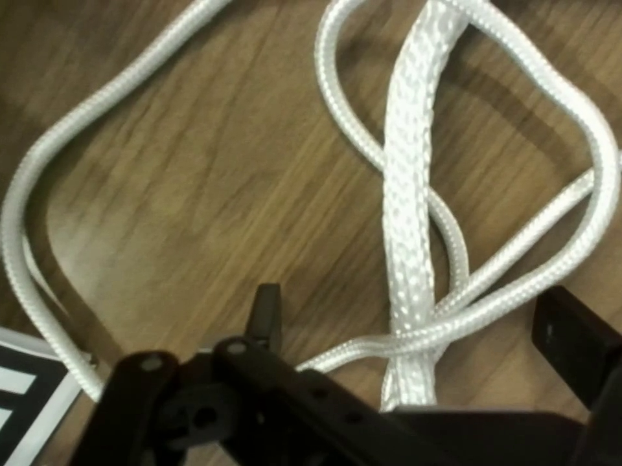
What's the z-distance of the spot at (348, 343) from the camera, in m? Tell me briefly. From the viewpoint of this photo, the spot at (348, 343) is 0.169 meters away.
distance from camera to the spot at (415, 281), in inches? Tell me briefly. From the viewpoint of this photo, the spot at (415, 281) is 5.7 inches away.
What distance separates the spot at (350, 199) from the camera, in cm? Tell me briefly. The camera sees the spot at (350, 199) at a depth of 16.0 centimeters.
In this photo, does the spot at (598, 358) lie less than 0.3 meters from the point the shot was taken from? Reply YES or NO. YES.
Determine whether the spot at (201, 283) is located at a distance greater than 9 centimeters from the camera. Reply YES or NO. YES.
